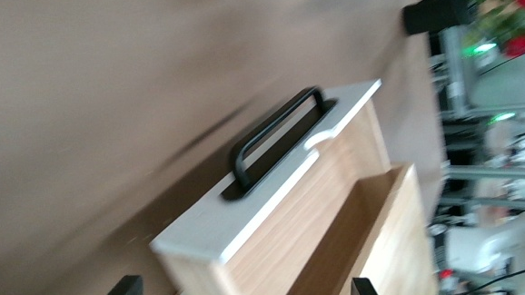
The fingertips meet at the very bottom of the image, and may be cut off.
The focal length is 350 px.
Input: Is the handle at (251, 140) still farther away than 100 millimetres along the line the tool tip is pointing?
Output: yes
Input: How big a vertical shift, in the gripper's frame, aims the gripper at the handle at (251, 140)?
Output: 57 millimetres up
